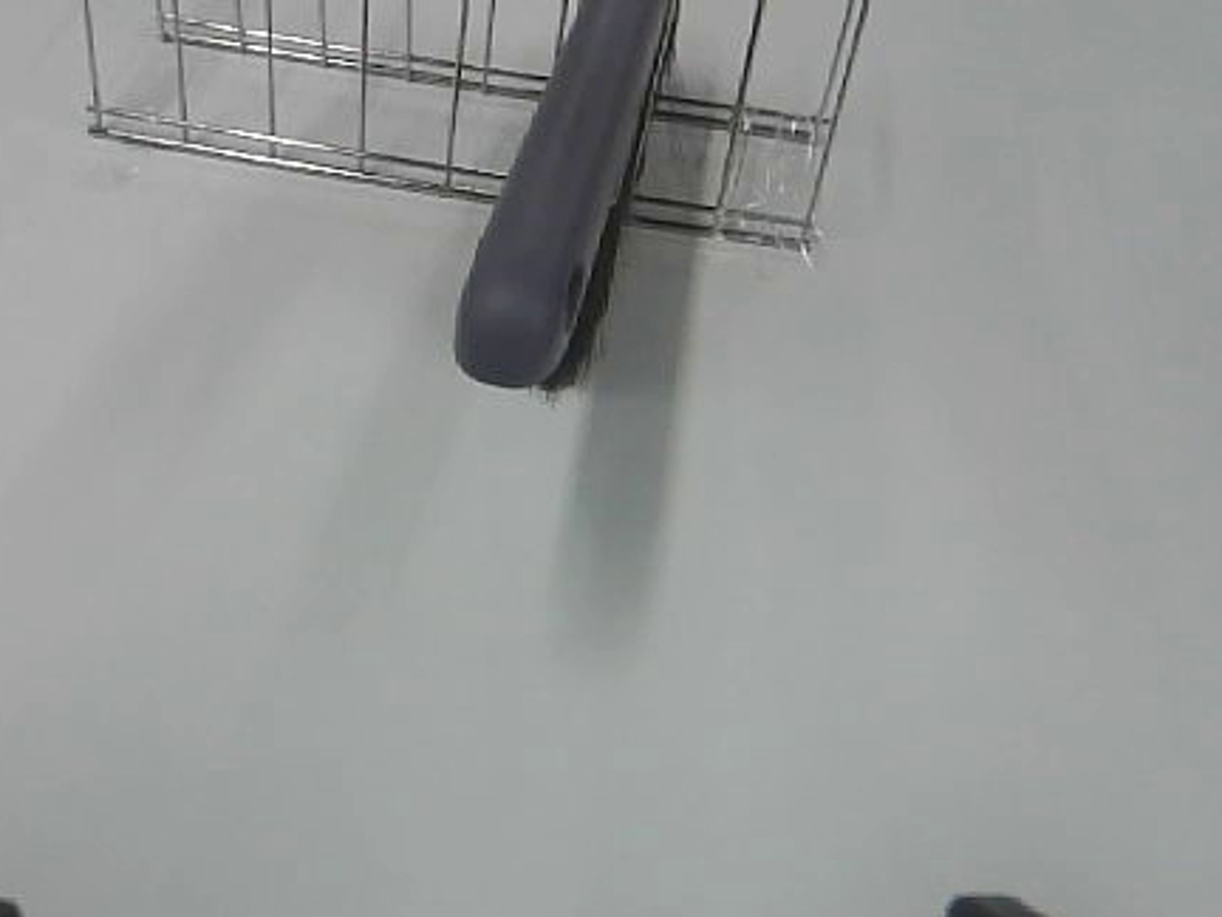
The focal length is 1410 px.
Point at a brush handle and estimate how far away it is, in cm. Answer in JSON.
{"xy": [538, 253], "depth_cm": 34.5}
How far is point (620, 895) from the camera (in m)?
0.380
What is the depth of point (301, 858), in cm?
38.0
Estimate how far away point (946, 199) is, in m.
0.600
